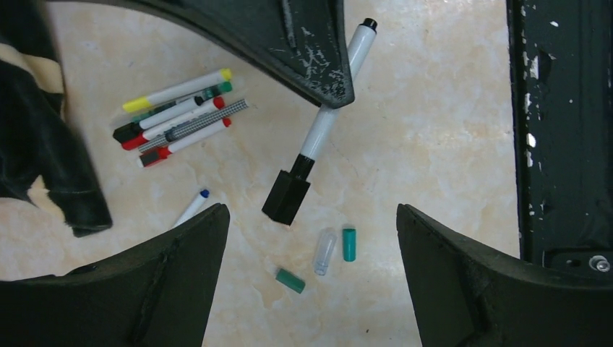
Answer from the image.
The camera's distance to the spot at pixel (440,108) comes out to twenty-eight centimetres.
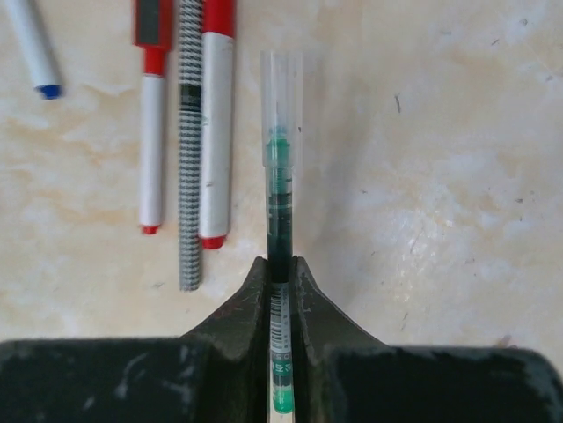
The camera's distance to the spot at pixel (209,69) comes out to sixteen centimetres.
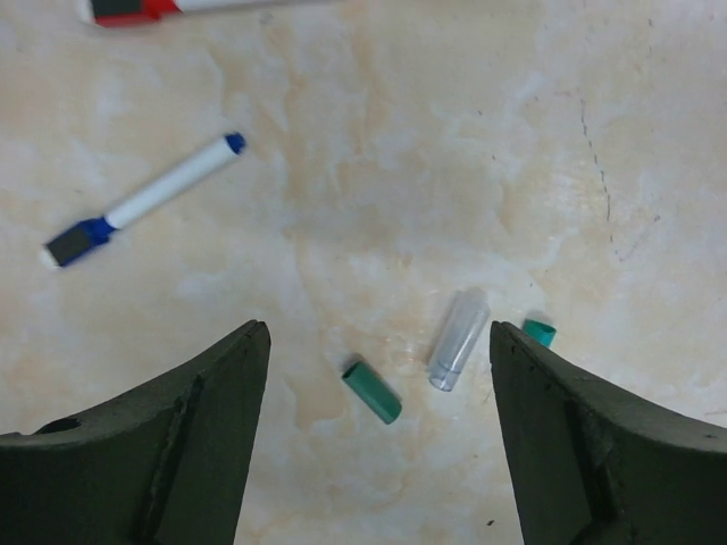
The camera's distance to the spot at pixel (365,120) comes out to twenty centimetres.
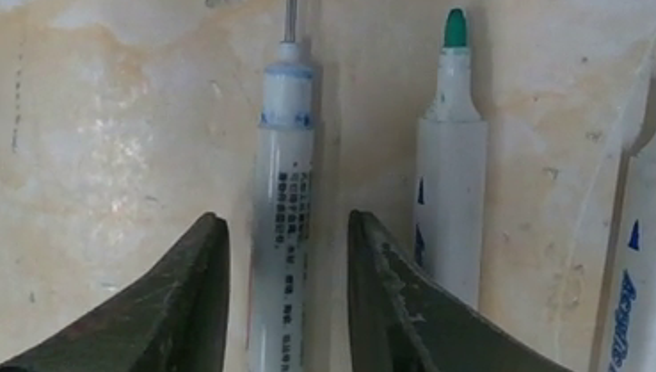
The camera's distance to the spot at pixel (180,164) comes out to sixteen centimetres.
